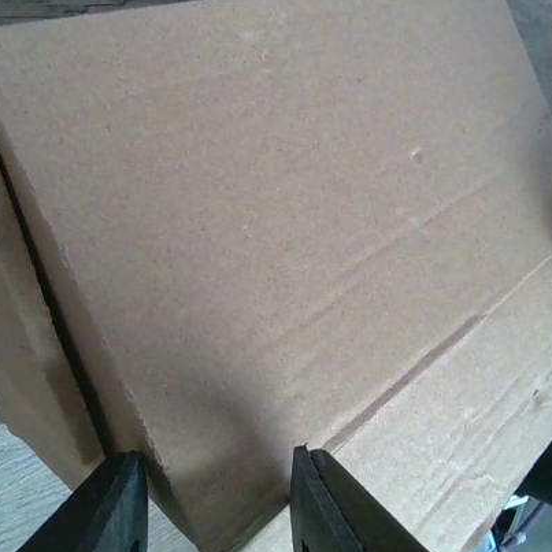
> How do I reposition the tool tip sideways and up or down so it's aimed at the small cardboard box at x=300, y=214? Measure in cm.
1.7 cm to the right, 3.9 cm up
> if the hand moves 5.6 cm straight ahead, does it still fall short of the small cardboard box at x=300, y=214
no
